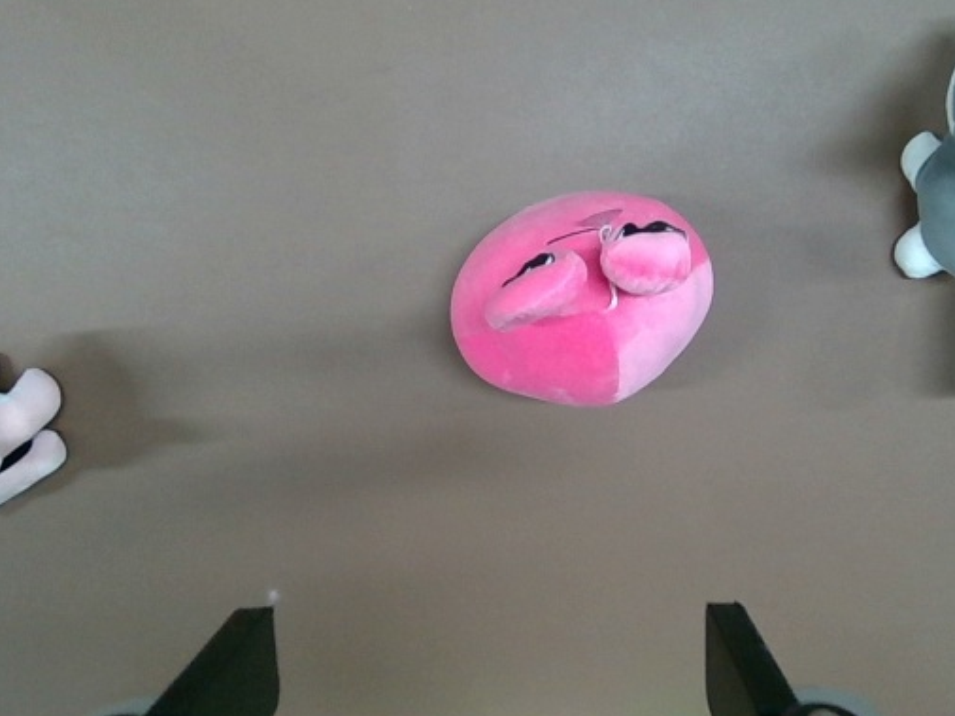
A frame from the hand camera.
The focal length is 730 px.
Question: Find the gripper-frame vertical offset from the pointing axis to the pink toy located at (584, 293).
[A] down by 63mm [B] up by 63mm
Answer: [B] up by 63mm

Question: Which direction and how far sideways to align the fingertips with the pink toy located at (584, 293)?
[A] right by 39mm [B] left by 39mm
Answer: [A] right by 39mm

Question: Estimate how much forward motion is left before the fingertips come level with the pink toy located at (584, 293).
[A] 34mm [B] 282mm [C] 139mm [D] 68mm
Answer: [B] 282mm

